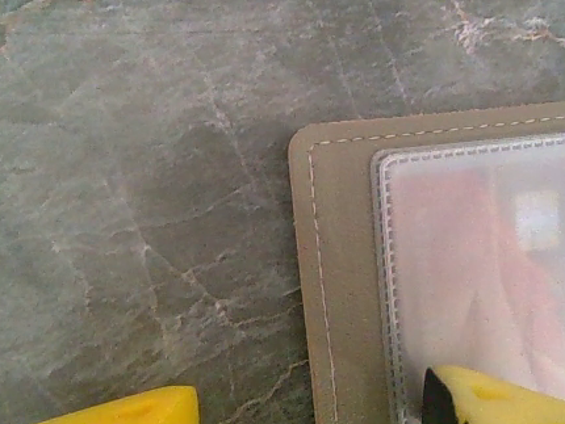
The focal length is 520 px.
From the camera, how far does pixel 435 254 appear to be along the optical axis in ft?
0.308

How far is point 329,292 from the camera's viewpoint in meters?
0.098

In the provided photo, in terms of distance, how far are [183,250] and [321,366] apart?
34 millimetres

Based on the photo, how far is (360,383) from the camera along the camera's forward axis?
0.327 feet

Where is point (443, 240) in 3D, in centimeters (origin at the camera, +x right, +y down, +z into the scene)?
(3.0, 0.5, 9.4)

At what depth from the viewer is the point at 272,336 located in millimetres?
97

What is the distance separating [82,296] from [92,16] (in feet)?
0.160

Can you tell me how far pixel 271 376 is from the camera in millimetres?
98

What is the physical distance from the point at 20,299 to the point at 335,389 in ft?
0.195

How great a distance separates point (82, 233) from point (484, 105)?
0.079 m

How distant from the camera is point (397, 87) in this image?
3.83 inches

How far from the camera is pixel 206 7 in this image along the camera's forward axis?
0.092m

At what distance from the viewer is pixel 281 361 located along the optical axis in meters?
0.098

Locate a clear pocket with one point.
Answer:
(519, 268)

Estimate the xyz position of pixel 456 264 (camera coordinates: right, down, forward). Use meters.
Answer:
(0.032, 0.010, 0.094)
